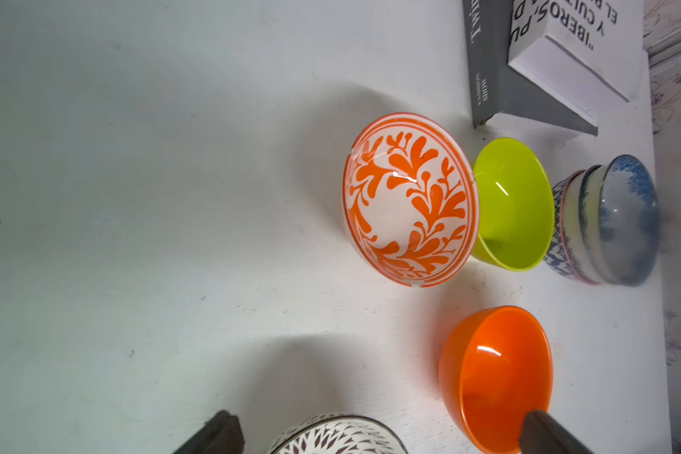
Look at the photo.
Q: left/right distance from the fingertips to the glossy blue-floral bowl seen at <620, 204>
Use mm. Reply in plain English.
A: The lateral move that lines the hand up with the glossy blue-floral bowl seen at <620, 204> is 259 millimetres to the right.
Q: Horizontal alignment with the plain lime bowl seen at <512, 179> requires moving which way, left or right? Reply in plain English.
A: To bring the tool in line with the plain lime bowl seen at <512, 179>, nudge it right.
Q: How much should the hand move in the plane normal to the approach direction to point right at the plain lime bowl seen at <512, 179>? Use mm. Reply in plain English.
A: Aligning the claw with the plain lime bowl seen at <512, 179> in the end effector's frame takes 130 millimetres to the right and 21 millimetres up.
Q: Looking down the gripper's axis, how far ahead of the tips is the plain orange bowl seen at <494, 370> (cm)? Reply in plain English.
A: The axial distance from the jaws to the plain orange bowl seen at <494, 370> is 14.6 centimetres.
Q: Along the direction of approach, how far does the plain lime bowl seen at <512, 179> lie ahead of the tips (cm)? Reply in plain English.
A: The forward offset of the plain lime bowl seen at <512, 179> from the gripper's fingertips along the gripper's pointing direction is 23.5 centimetres.
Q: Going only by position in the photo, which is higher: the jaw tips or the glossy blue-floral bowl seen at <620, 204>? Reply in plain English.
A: The glossy blue-floral bowl seen at <620, 204> is higher in the photo.
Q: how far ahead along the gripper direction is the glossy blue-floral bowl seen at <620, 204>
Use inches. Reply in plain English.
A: Measured along the approach axis, the fingertips are short of the glossy blue-floral bowl seen at <620, 204> by 9.8 inches.
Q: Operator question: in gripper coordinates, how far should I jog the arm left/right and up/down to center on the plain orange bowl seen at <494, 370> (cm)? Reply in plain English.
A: The sideways and vertical offset from the gripper's axis to the plain orange bowl seen at <494, 370> is 10.8 centimetres to the right and 13.1 centimetres down.
